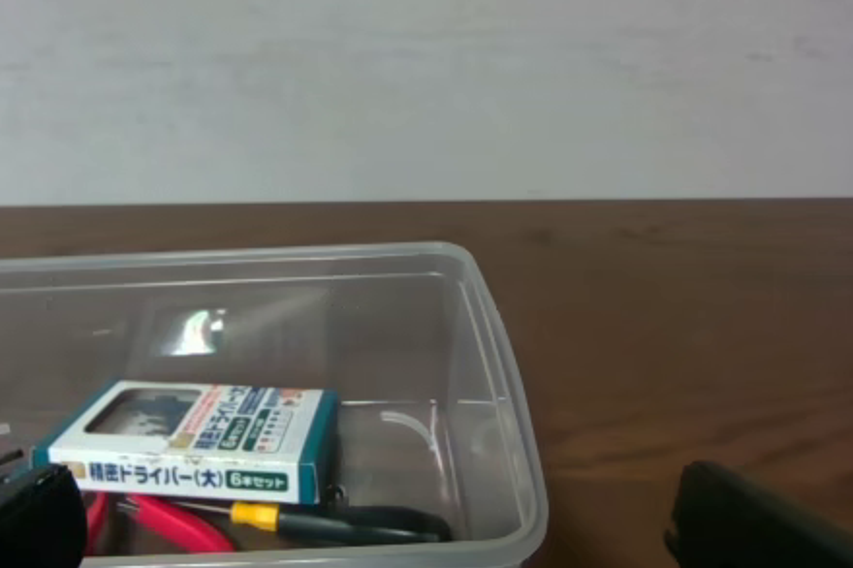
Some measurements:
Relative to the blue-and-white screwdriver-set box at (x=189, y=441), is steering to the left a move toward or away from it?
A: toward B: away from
A
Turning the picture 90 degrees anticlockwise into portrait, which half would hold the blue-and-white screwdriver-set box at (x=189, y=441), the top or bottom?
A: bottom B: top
A
